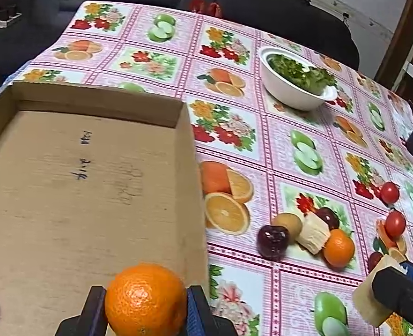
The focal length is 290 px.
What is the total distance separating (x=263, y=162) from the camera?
0.339m

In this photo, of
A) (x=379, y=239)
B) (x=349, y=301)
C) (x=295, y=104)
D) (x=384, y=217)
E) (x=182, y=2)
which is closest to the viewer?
(x=349, y=301)

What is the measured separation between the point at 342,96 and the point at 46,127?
56.4 centimetres

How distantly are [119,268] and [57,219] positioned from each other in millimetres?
65

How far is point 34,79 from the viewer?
347mm

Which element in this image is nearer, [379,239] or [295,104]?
[379,239]

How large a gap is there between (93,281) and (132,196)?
85 millimetres

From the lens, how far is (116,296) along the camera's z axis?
0.307 feet

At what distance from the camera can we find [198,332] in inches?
3.42

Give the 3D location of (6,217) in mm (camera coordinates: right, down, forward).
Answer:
(-157, 34, 186)

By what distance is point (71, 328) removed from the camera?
76 millimetres

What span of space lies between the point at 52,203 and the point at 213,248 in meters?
0.138

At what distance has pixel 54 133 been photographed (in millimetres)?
270

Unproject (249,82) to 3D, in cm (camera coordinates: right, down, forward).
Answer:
(7.9, -14.7, 48.5)

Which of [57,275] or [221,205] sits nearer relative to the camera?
[57,275]

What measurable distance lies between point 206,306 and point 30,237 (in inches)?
6.10

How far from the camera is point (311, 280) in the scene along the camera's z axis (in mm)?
239

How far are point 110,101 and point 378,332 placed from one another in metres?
0.371

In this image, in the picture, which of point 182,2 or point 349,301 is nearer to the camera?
point 349,301

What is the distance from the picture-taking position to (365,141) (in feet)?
1.586

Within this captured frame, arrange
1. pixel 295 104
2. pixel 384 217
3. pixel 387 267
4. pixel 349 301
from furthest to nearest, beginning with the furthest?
pixel 295 104 > pixel 384 217 > pixel 349 301 > pixel 387 267

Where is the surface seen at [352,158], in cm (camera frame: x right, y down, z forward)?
(23.2, -2.4, 41.7)

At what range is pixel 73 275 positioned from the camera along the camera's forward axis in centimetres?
17.2
